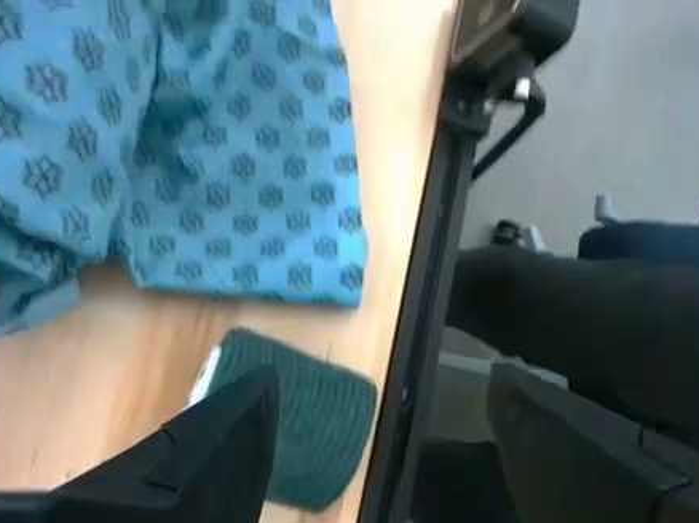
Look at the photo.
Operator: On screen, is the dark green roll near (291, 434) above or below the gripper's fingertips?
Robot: below
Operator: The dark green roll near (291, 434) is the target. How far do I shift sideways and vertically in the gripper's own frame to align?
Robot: 2.5 centimeters left / 3.7 centimeters down
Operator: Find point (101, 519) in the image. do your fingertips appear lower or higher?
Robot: higher
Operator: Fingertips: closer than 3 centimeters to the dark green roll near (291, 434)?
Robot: no
